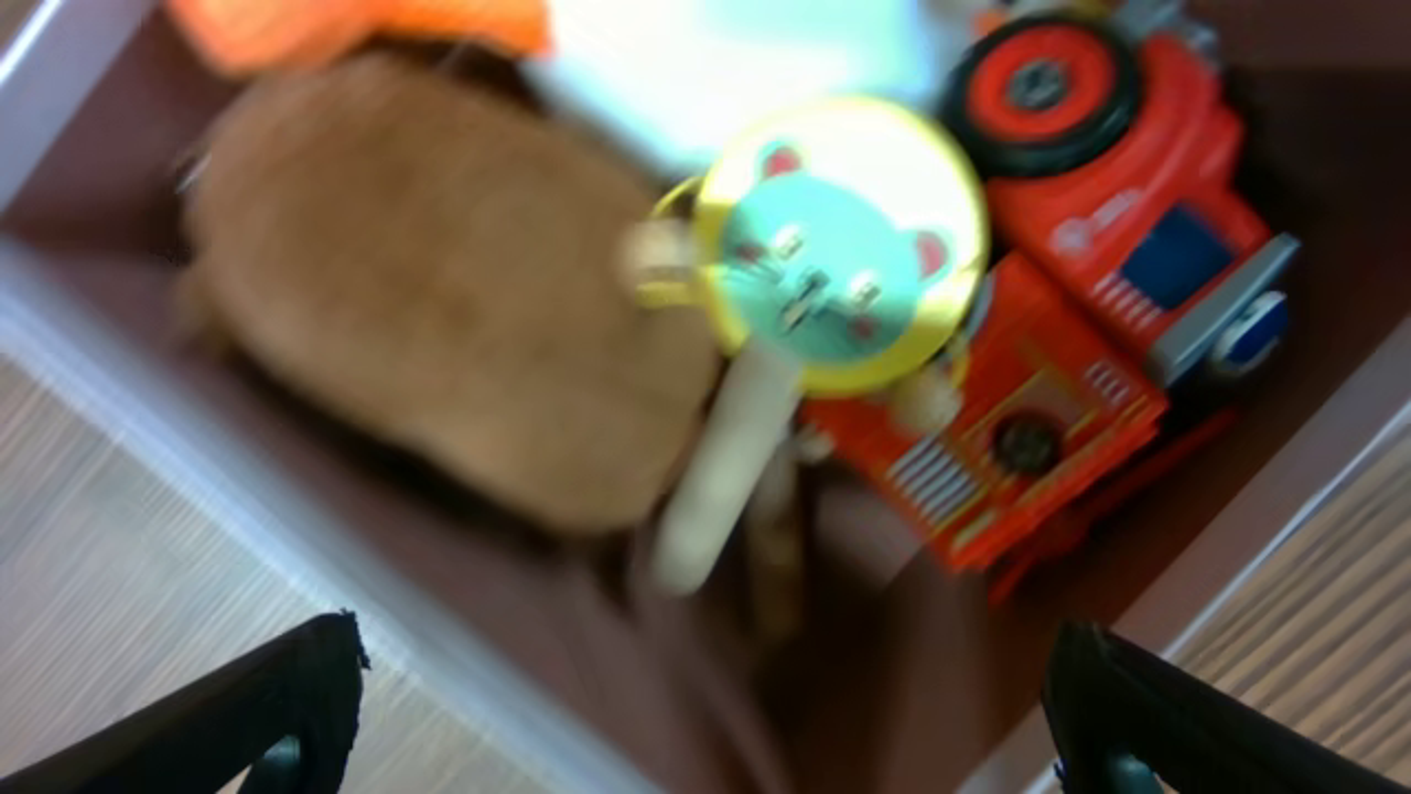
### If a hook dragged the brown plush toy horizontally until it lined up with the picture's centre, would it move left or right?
right

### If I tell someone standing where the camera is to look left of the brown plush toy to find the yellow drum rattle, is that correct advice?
no

